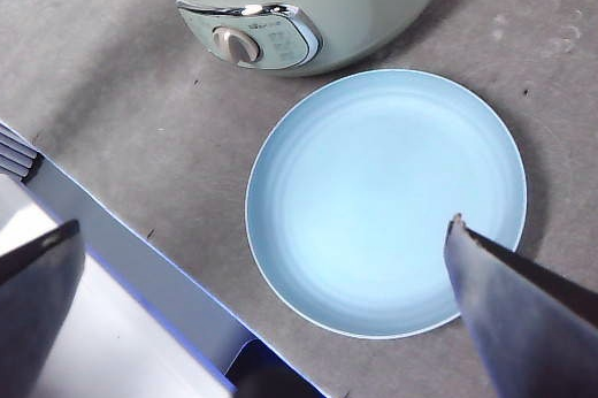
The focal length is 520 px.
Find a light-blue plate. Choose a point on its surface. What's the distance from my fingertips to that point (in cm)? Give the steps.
Where the fingertips would meet: pixel (266, 234), depth ≈ 13.4 cm
Light-blue plate: pixel (363, 173), depth ≈ 40.2 cm
Forward = object depth - fingertip depth = 40.2 - 13.4 = 26.8 cm
Right of the fingertips ≈ 7.6 cm
Down from the fingertips ≈ 0.4 cm
Total distance = √(forward² + right² + down²) = √(26.8² + 7.6² + 0.4²) = 27.9 cm
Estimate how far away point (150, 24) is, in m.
0.60
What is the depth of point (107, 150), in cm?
54.0
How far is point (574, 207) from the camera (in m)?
0.34
